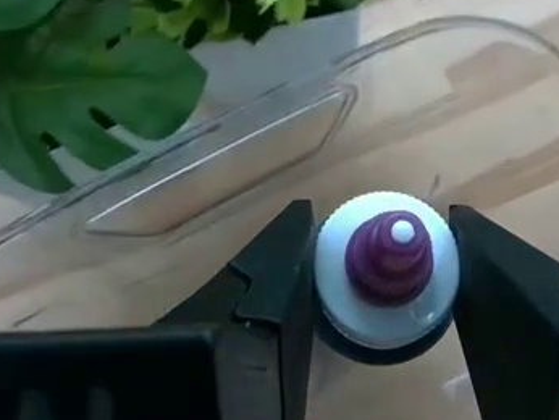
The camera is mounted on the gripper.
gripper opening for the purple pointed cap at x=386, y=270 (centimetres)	1.5
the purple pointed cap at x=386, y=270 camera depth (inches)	3.2
